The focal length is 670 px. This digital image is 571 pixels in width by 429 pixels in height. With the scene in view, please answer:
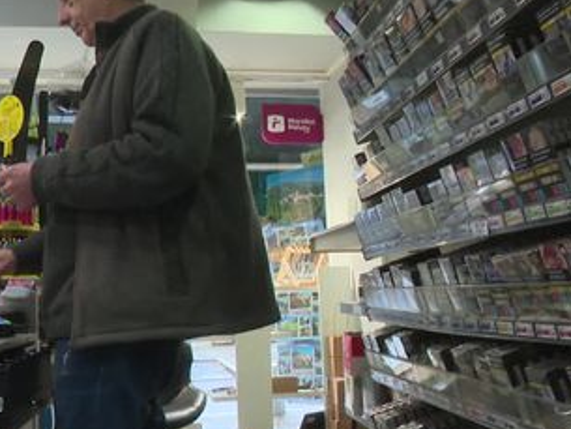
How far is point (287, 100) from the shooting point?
174 inches

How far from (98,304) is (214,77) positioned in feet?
1.77

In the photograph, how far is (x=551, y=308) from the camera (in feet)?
4.99

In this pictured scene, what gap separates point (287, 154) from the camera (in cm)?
479

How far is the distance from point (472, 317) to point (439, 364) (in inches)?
10.6

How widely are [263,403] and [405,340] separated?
1.43m

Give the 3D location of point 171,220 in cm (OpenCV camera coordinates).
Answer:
(-21, 1, 124)

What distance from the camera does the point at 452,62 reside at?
1765 millimetres

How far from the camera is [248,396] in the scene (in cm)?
348

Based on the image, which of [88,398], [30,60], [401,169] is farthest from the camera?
[401,169]

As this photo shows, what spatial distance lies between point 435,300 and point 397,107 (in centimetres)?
61

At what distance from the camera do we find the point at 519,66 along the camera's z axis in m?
1.50

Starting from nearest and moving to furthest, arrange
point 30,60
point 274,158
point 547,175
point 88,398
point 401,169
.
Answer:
1. point 88,398
2. point 547,175
3. point 30,60
4. point 401,169
5. point 274,158

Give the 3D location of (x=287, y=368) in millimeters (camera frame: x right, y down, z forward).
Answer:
(1, 862, 3845)

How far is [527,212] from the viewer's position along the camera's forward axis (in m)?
1.54

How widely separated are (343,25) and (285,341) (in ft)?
6.63

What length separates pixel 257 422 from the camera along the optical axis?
3.47 metres

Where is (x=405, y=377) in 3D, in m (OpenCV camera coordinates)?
(0.36, 0.50, 2.16)

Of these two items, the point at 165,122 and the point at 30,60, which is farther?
the point at 30,60

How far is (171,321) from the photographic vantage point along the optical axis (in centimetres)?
114

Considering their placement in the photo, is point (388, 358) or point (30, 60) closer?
point (30, 60)

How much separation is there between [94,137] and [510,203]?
938 mm

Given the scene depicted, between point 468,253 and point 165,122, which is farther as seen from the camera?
point 468,253
